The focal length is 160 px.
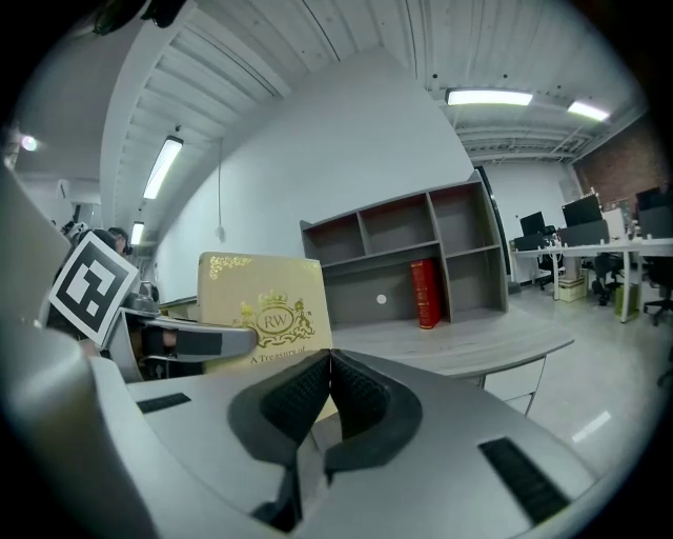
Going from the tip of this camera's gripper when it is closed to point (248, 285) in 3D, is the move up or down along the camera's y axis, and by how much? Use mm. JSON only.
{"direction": "up", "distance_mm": 35}

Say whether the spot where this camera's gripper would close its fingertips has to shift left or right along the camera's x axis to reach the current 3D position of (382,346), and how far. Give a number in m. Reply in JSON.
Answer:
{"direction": "right", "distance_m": 0.168}

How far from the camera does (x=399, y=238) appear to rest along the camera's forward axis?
2.408 feet

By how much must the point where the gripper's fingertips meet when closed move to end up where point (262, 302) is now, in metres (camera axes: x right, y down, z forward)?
(-0.078, -0.015, 0.064)

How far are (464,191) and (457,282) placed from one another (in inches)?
16.28

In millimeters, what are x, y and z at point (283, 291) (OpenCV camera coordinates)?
(-65, 26, 190)

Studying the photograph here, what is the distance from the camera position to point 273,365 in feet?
0.256

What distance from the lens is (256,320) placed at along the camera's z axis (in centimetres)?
16.1

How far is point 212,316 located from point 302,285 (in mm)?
112

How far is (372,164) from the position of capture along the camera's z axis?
754 mm

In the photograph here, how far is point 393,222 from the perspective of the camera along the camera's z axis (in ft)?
2.414

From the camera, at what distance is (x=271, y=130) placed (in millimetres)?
1019

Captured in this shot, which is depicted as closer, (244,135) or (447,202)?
(447,202)

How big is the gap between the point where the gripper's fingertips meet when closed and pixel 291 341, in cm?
9.4

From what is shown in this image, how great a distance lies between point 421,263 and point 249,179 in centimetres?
137.7

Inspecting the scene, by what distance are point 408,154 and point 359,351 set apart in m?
0.949

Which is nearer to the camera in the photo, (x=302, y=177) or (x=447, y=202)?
(x=447, y=202)

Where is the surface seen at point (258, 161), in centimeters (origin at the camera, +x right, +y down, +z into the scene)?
(-63.8, -88.5, 107.6)

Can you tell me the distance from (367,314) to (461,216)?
0.673 metres

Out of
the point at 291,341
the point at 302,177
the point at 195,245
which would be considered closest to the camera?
the point at 291,341

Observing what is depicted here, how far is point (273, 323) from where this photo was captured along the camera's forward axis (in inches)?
6.79

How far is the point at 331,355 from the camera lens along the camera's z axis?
9.9 centimetres

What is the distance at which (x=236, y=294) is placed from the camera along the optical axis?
15.6cm

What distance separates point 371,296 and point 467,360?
21.16 inches

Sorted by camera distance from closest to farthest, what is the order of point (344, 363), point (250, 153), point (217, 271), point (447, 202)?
point (344, 363)
point (217, 271)
point (447, 202)
point (250, 153)

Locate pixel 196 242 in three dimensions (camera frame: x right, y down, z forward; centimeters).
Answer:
(-165.3, -32.1, 150.5)

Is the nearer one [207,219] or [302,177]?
[302,177]
